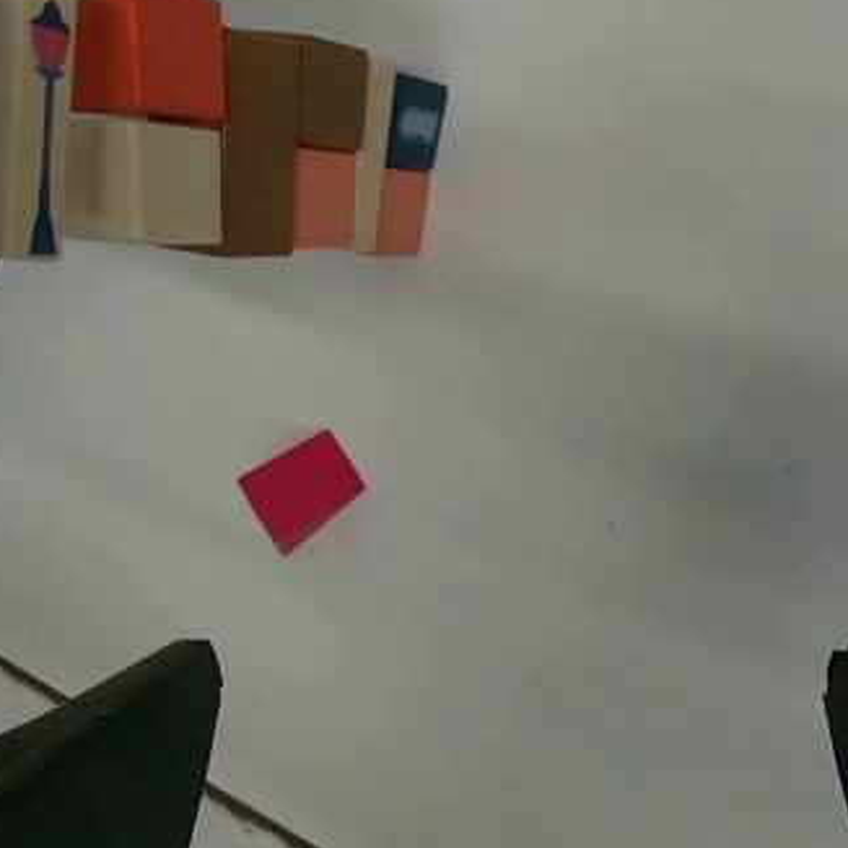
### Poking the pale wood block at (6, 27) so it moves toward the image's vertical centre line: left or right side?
left

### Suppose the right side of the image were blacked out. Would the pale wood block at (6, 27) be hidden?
no

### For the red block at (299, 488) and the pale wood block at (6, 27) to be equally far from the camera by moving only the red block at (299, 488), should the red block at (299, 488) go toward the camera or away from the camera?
toward the camera

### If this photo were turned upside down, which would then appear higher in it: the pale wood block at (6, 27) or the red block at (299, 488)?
the red block

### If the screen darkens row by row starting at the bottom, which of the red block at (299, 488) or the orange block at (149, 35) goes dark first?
the red block

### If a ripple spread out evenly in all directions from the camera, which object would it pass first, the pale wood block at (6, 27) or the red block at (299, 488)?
the pale wood block

